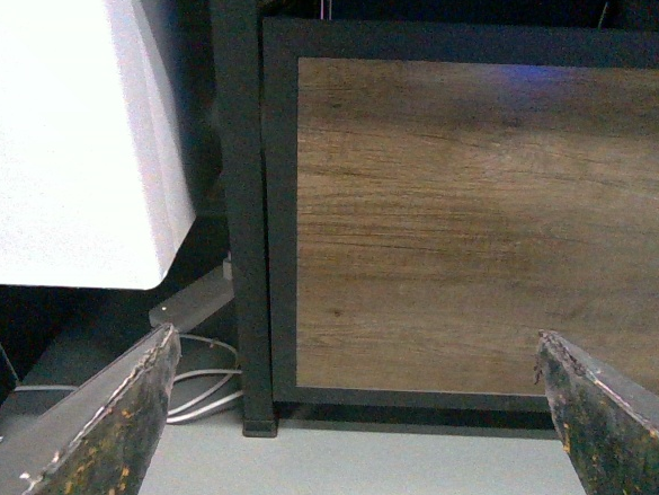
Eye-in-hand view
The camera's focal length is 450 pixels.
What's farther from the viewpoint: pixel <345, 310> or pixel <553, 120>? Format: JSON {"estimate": "pixel <345, 310>"}
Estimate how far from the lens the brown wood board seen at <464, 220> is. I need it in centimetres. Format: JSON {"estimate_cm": 43.9}
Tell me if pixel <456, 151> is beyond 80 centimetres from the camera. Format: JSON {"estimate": false}
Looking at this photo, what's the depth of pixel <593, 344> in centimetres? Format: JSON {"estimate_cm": 52.8}
